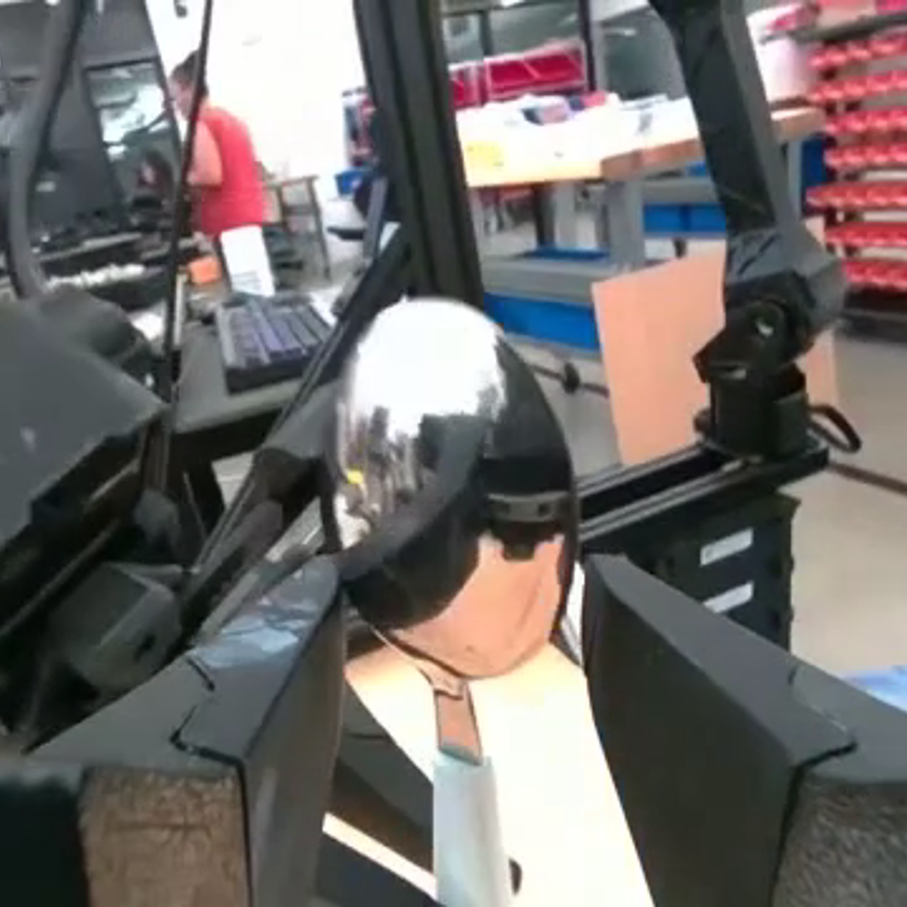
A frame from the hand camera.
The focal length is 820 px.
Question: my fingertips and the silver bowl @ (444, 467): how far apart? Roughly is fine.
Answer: 2 cm.

